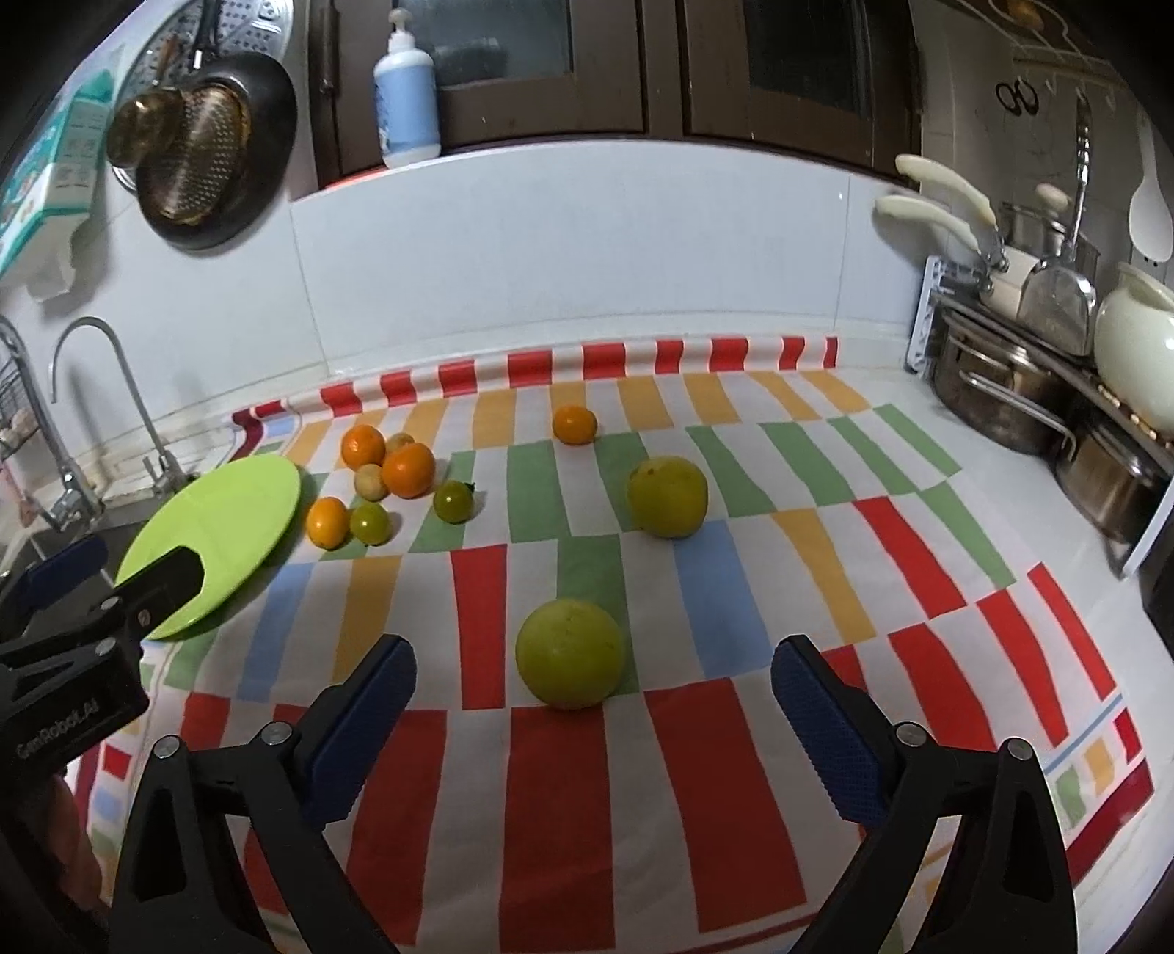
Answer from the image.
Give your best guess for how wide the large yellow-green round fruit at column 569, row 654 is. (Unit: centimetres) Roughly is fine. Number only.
5
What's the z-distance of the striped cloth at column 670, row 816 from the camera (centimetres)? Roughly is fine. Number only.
15
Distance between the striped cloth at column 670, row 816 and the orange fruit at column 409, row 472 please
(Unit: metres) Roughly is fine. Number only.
0.27
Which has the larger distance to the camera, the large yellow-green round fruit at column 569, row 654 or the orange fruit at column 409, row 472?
orange fruit
